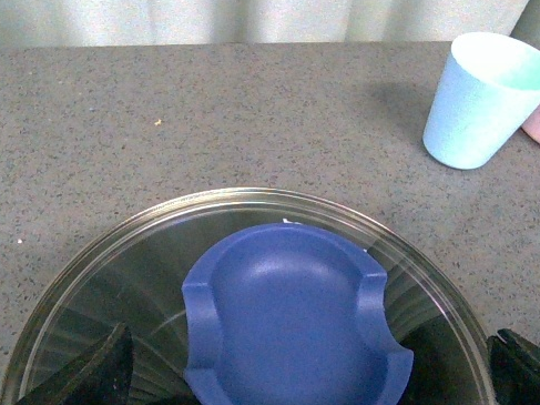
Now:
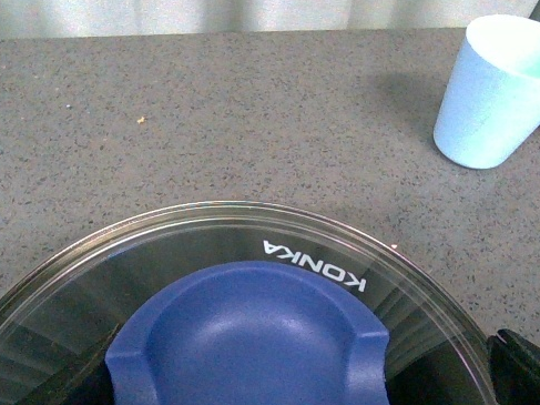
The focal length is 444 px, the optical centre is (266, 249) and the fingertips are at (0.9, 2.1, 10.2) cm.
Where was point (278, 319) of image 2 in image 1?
[303, 264]
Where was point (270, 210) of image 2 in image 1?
[283, 198]
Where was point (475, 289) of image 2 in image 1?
[459, 273]
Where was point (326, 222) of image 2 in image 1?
[332, 206]
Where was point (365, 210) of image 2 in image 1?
[362, 204]
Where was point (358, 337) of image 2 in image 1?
[364, 277]
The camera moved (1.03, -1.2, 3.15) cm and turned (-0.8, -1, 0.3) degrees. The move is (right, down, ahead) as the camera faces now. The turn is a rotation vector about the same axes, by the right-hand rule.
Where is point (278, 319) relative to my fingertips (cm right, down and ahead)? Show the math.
Same point in image 1: (303, 264)
Lens distortion: small
With the camera's turn undone = (303, 264) rotated by (0.8, 1, -0.3) degrees = (311, 258)
Disparity in y = 258 - 319 = -61 px
Pixels from centre = 258 - 249 = 9 px
Depth = (focal length * move down - pixels from centre * move ahead) / disparity = (444 * (-1.2) - 9 * 3.15) / (-61) = (-532.8 - 28.35) / (-61) = -561.15 / (-61) = 9.2 cm
Right of the camera = (x - centre x) * depth / focal length = (278 - 266) * 9.2 / 444 = 0.2 cm
Down from the camera = (y - centre y) * depth / focal length = (319 - 249) * 9.2 / 444 = 1.5 cm
From the fingertips = (right, down, depth) - fingertips = (0.2, 1.5, 9.2) - (0.9, 2.1, 10.2) = (-0.7, -0.6, -1.0) cm
If I closed now, would that point be between the fingertips? maybe
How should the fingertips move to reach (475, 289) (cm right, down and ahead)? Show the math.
Same point in image 1: (459, 273)
Lens distortion: small
With the camera's turn undone = (459, 273) rotated by (0.8, 1, -0.3) degrees = (468, 266)
Disparity in y = 266 - 289 = -23 px
Pixels from centre = 266 - 249 = 17 px
Depth = (focal length * move down - pixels from centre * move ahead) / disparity = (444 * (-1.2) - 17 * 3.15) / (-23) = (-532.8 - 53.55) / (-23) = -586.35 / (-23) = 25.5 cm
Right of the camera = (x - centre x) * depth / focal length = (475 - 266) * 25.5 / 444 = 12.0 cm
Down from the camera = (y - centre y) * depth / focal length = (289 - 249) * 25.5 / 444 = 2.3 cm
From the fingertips = (right, down, depth) - fingertips = (12.0, 2.3, 25.5) - (0.9, 2.1, 10.2) = (11.1, 0.2, 15.3) cm
If I closed now, would that point be between the fingertips? no
